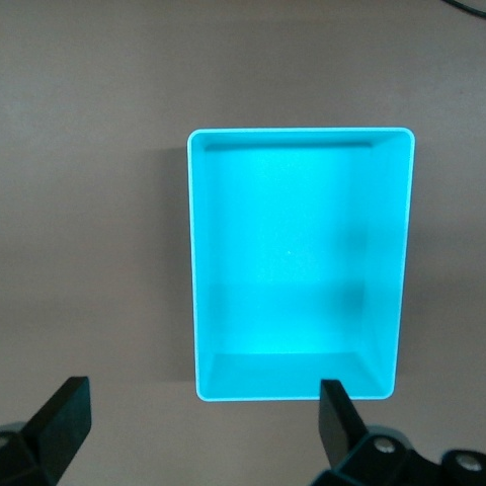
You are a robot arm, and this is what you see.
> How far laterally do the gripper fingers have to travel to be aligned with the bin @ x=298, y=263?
9.7 centimetres right
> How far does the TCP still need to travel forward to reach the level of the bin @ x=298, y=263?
34.6 centimetres
